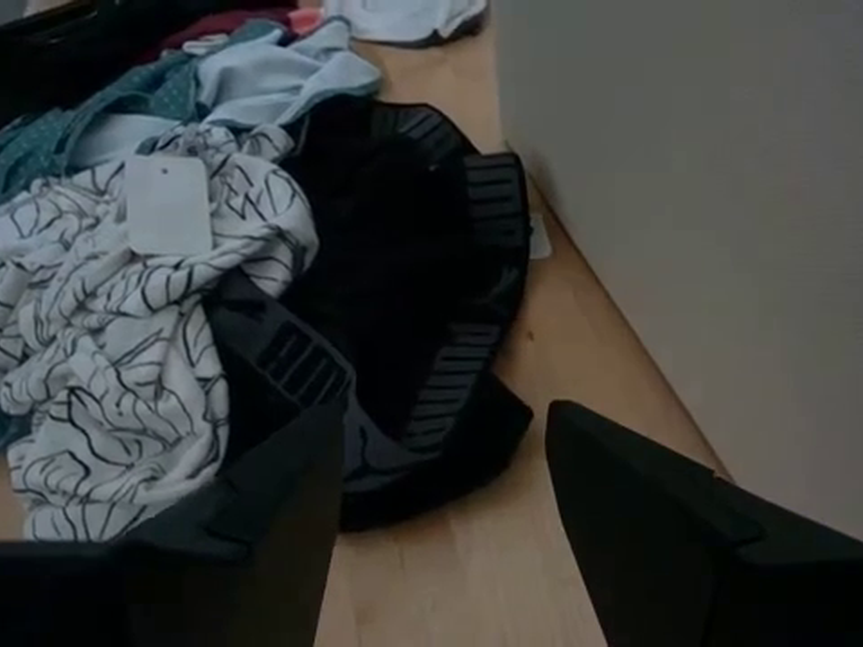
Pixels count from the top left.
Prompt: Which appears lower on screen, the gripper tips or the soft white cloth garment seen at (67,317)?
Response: the gripper tips

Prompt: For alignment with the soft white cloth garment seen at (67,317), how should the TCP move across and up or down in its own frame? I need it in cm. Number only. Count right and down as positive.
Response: [-15.7, 3.1]

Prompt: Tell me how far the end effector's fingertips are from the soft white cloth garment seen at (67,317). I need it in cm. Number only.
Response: 22.0

